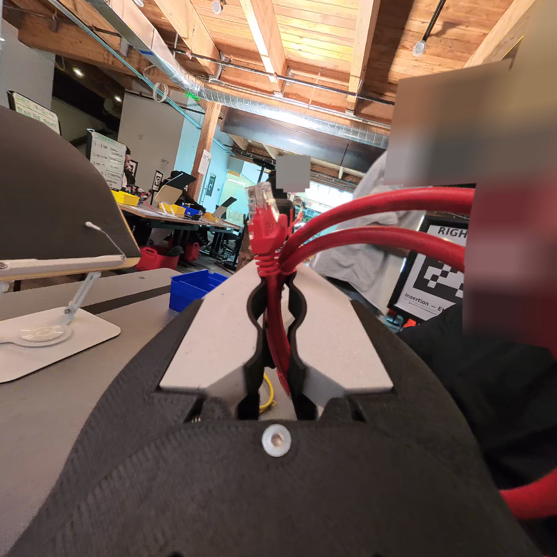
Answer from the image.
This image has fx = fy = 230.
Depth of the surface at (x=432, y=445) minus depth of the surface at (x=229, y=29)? -336 cm
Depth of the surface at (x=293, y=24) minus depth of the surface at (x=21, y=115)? 247 cm
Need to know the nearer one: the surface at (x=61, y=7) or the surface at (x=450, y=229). the surface at (x=450, y=229)
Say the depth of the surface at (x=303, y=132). 424 cm
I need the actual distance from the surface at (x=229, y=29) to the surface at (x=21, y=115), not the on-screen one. 440 cm
